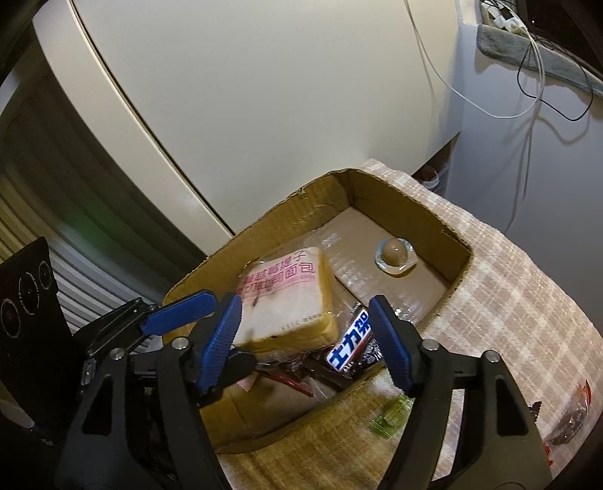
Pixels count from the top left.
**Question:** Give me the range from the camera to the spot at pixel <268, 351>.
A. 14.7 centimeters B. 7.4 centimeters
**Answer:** A.

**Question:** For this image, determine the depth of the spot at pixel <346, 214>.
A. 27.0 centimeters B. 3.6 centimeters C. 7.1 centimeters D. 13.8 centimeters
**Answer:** A.

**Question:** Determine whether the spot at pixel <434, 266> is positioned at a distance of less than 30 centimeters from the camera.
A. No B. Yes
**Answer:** B.

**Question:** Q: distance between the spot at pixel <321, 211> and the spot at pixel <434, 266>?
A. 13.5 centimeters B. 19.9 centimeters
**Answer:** A.

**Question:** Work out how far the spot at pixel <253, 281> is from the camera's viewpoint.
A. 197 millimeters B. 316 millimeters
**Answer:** A.

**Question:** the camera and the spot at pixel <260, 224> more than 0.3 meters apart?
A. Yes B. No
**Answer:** B.

